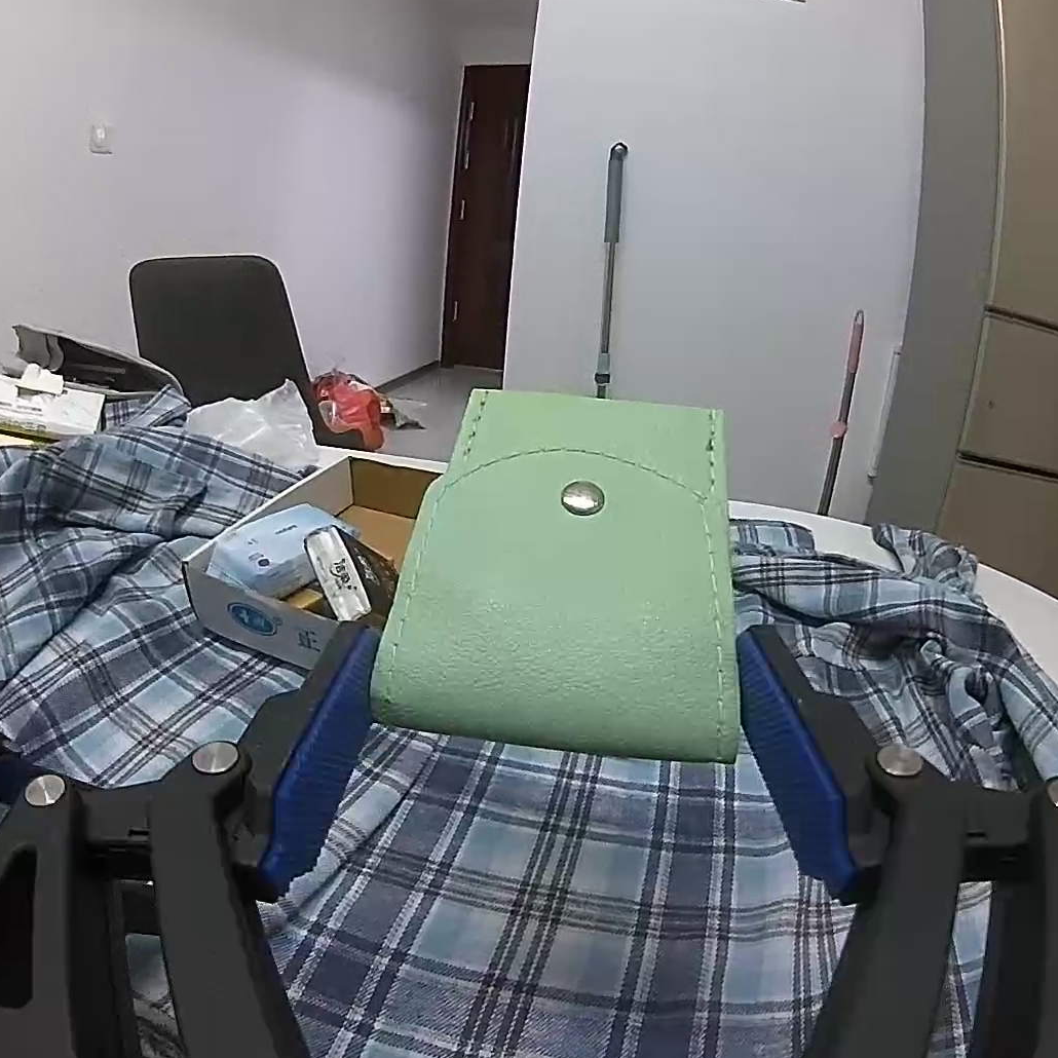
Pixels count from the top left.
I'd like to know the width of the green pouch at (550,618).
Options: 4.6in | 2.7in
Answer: 2.7in
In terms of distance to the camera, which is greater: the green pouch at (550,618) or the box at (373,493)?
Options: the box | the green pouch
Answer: the box
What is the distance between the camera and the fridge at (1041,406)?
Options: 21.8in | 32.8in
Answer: 32.8in
